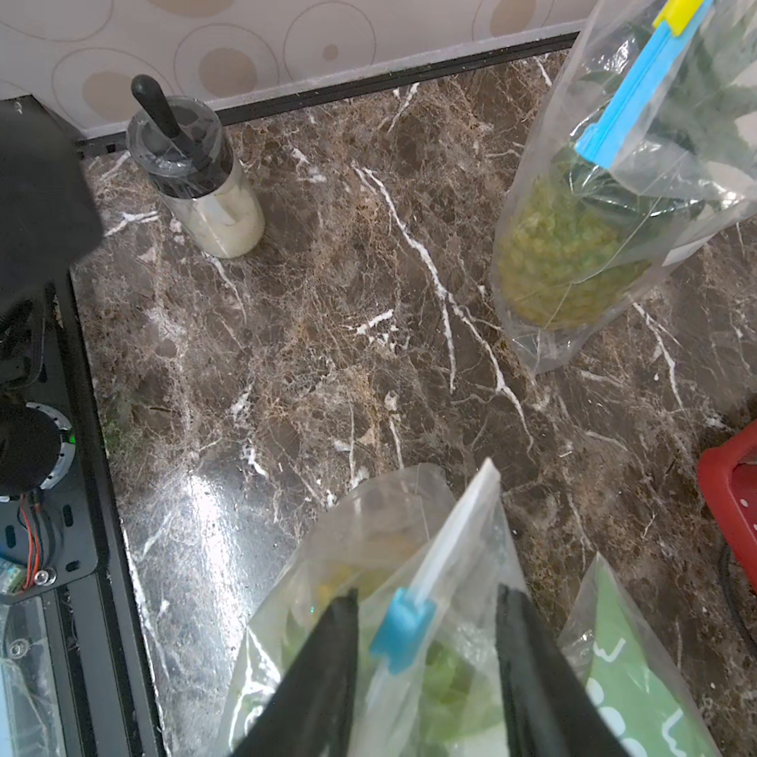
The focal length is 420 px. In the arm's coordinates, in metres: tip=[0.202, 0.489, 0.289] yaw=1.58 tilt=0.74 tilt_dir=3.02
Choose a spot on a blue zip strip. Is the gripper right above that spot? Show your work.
Blue zip strip: pixel (599, 146)
Spot straight below the gripper: (429, 618)
Error right in the picture ≈ 0.064 m
Error up in the picture ≈ 0.142 m
Picture right, in the arm's axes = (cos(yaw), sin(yaw)) = (cos(1.58), sin(1.58)) = (-0.009, 1.000)
Picture up, in the arm's axes = (-sin(yaw), cos(yaw)) = (-1.000, -0.009)
Move = error right × picture right + error up × picture up = 0.064 × (-0.009, 1.000) + 0.142 × (-1.000, -0.009) = (-0.143, 0.063) m
Goal = tip + move = (0.202, 0.489) + (-0.143, 0.063) = (0.059, 0.552) m
Length of the move = √((-0.143)² + 0.063²) = 0.156 m
Lined up (within 0.02 m)? 0.156 ≥ 0.02, so no
